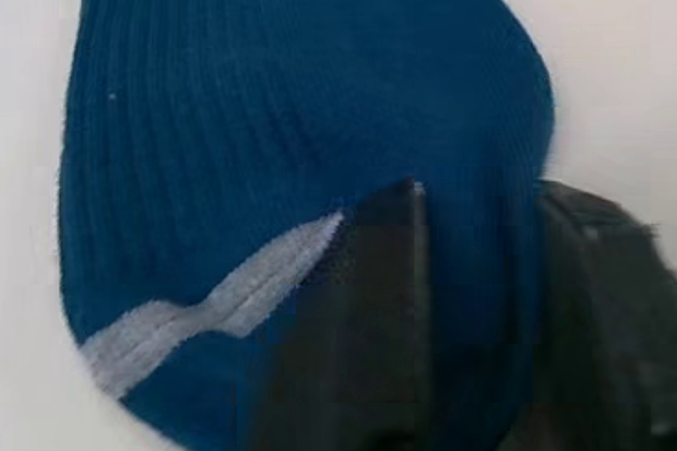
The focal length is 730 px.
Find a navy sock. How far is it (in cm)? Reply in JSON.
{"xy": [296, 48], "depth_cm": 12.6}
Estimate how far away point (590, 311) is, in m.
0.067
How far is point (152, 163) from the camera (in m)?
0.111
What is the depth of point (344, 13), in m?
0.133
